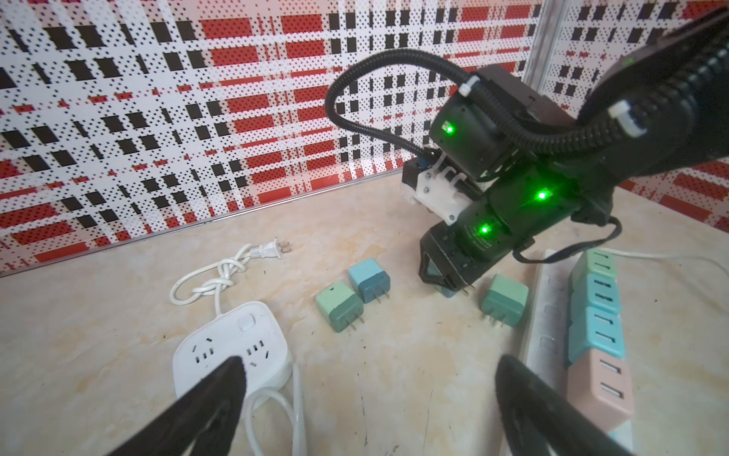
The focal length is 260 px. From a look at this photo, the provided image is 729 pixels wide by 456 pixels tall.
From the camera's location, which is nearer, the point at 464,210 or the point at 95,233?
the point at 464,210

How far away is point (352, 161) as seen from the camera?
61.3 centimetres

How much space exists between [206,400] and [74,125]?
1.716 feet

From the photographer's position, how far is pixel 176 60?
1.263 feet

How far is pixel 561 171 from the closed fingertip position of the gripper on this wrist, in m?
0.17

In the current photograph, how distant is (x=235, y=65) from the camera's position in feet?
1.37

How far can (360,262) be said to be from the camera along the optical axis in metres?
0.35

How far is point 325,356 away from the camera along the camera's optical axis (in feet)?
0.92

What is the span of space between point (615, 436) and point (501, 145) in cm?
22.4

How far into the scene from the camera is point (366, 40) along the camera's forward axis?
1.580 ft

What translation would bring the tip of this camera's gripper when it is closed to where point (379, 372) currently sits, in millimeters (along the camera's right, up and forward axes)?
(11, -91, 170)

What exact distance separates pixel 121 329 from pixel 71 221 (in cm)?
26.3

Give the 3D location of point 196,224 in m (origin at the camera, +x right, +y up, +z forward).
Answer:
(-0.347, 0.002, 0.513)

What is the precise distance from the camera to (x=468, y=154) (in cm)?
20.7

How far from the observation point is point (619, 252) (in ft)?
1.22

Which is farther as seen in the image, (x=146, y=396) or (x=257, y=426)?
(x=146, y=396)

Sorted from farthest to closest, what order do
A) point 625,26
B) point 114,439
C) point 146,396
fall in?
1. point 625,26
2. point 146,396
3. point 114,439

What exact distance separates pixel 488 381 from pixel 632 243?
0.34 metres

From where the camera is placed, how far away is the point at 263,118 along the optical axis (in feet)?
1.58

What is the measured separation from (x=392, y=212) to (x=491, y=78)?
0.31 metres

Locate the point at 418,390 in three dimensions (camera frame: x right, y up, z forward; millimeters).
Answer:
(47, -151, 250)

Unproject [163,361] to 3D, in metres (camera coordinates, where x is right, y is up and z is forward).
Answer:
(-0.229, -0.140, 0.282)

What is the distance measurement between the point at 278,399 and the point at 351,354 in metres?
0.08

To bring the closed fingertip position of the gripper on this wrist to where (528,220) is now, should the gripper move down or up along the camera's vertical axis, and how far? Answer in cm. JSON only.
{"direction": "up", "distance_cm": 5.4}

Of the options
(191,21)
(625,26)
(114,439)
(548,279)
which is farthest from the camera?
(625,26)

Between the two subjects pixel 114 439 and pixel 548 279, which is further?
pixel 548 279

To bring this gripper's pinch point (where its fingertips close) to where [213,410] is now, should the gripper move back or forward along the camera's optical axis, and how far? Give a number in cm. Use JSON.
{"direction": "back", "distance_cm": 1.7}
